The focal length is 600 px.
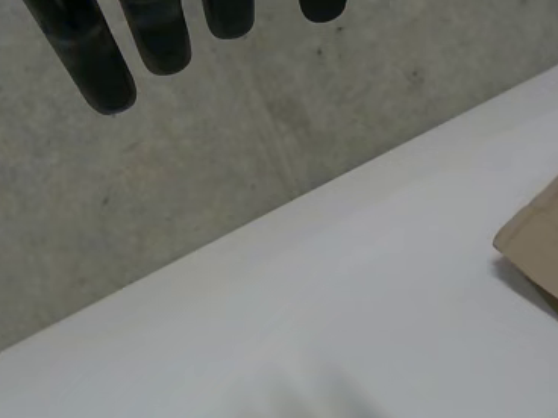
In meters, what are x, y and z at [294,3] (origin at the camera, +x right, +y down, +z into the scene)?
(0.021, -0.246, 0.731)

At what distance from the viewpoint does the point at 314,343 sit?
0.391m

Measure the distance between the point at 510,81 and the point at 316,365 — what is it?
624 mm

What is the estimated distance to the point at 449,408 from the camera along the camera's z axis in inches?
10.77

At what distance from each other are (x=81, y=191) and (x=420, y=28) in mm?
471

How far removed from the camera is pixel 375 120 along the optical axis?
78.4 cm

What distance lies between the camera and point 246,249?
2.164 ft

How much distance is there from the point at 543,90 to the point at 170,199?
1.599 feet

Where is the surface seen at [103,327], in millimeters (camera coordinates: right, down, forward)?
(-175, 121, 615)

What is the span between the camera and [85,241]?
0.710 metres

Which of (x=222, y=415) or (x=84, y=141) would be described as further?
(x=84, y=141)

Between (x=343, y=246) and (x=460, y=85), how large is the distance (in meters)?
0.389

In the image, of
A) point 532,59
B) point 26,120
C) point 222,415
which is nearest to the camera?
point 222,415

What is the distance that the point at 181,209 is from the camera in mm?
733

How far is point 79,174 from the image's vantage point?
0.698 m

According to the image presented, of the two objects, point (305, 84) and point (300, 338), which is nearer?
point (300, 338)

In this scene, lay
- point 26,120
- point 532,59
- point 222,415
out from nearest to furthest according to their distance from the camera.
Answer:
point 222,415, point 26,120, point 532,59

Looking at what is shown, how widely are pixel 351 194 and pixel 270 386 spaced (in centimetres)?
35.4

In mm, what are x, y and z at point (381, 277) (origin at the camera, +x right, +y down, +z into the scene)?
(76, 52, 437)

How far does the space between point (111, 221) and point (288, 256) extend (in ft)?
0.804

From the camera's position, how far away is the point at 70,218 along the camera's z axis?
702 millimetres

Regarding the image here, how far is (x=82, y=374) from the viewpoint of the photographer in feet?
1.705
